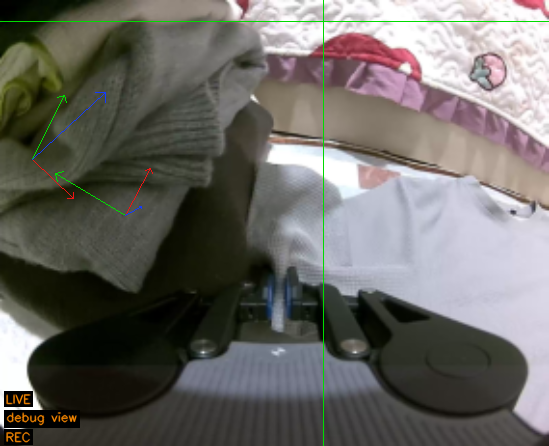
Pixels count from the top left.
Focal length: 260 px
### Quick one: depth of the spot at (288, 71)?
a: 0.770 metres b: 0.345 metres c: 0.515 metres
b

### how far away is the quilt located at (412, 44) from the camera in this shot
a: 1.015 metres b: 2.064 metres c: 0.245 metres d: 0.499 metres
c

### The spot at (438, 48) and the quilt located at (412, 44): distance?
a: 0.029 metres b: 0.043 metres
b

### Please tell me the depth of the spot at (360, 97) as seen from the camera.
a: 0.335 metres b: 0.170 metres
a

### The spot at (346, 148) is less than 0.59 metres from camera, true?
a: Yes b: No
a

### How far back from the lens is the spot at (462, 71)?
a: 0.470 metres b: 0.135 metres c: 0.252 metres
c

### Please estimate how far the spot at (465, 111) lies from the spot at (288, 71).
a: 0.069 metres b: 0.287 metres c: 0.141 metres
b

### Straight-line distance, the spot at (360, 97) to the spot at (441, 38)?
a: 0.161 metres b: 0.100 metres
a

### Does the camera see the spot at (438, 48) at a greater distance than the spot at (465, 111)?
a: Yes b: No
b

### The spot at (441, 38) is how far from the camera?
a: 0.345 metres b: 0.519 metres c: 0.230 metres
c

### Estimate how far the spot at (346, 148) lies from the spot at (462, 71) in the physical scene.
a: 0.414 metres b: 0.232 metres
b

